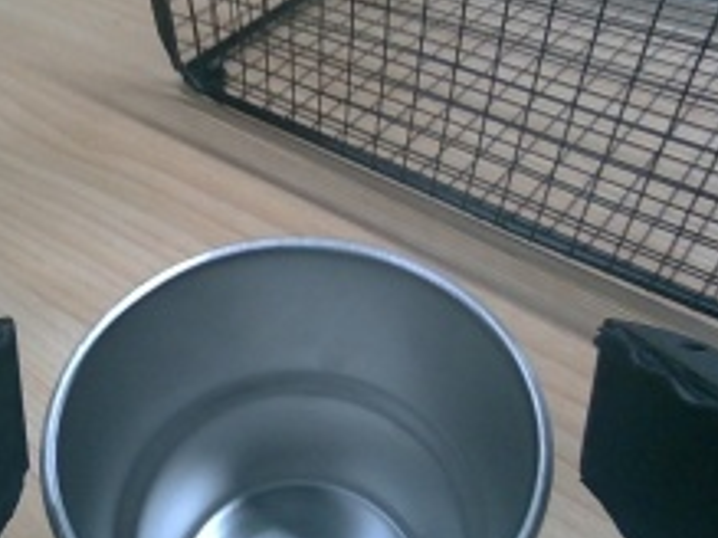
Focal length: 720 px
- camera proximity the spot at pixel (532, 287) vs the spot at pixel (463, 313): The spot at pixel (463, 313).
- pixel of the cup: (296, 464)
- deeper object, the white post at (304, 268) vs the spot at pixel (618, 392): No white post in this image.
- the spot at pixel (375, 113) to the spot at pixel (381, 142) straight line: 2 centimeters.
